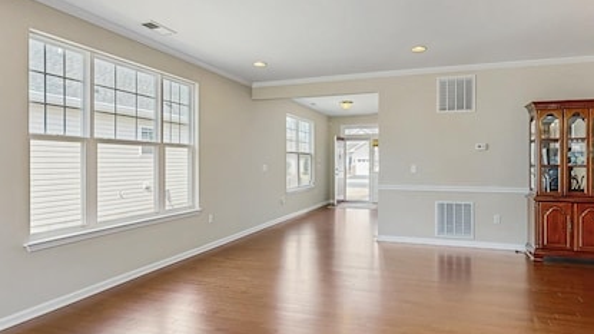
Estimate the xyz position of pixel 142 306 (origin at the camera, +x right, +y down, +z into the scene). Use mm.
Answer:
(-1319, 1202, 3362)

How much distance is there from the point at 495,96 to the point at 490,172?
108cm

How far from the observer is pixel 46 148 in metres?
3.37

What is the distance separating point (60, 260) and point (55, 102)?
4.52 feet

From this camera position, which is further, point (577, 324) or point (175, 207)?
point (175, 207)

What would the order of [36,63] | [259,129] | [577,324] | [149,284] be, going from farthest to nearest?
[259,129], [149,284], [36,63], [577,324]

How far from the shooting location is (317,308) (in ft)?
10.3

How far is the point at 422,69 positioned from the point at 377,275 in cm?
308

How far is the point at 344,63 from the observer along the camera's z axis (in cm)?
504

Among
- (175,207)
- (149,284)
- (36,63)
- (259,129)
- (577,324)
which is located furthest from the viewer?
(259,129)

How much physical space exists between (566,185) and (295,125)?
5.49 meters

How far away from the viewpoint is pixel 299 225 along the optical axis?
7.09m

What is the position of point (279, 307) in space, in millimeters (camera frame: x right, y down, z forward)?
(-129, 1199, 3196)

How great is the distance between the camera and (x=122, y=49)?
4.00 m

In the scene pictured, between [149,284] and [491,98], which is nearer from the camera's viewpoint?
[149,284]

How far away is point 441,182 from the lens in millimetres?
5271

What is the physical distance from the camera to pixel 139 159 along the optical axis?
435 cm

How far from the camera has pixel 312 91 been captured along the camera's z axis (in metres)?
5.87

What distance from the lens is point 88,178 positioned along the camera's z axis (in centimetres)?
370

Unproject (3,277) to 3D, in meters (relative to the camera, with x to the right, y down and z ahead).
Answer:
(-2.21, 0.83, 3.04)

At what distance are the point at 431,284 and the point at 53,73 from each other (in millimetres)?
4033

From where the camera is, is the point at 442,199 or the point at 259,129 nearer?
the point at 442,199

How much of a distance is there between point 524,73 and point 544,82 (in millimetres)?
279
